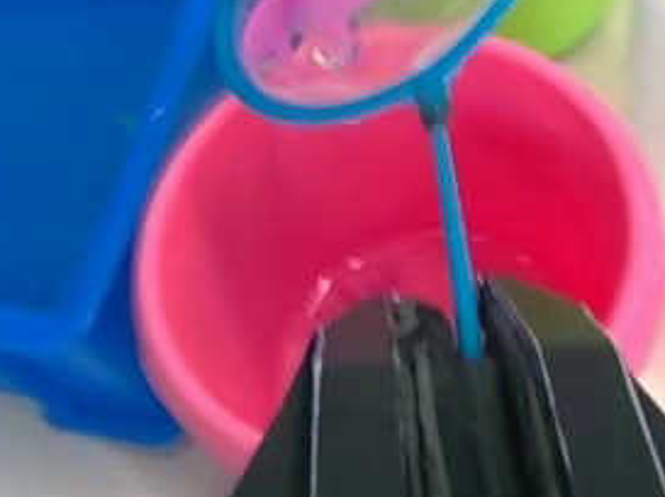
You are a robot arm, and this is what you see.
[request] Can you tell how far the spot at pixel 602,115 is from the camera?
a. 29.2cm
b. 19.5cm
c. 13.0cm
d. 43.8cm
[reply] b
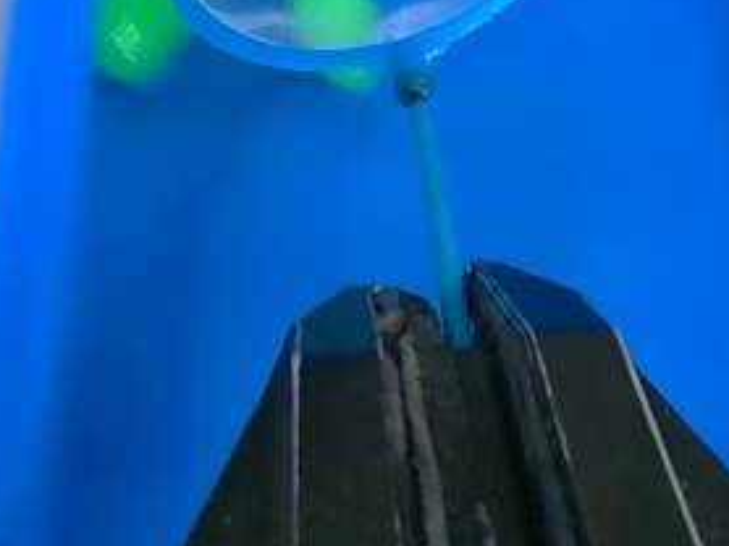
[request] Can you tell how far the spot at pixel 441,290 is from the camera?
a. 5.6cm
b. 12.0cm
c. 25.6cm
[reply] b
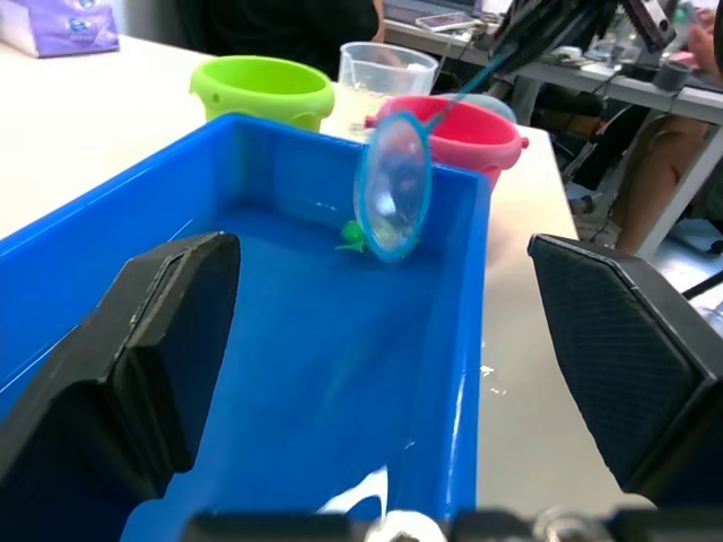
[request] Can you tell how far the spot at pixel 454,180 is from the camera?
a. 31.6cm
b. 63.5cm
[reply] a
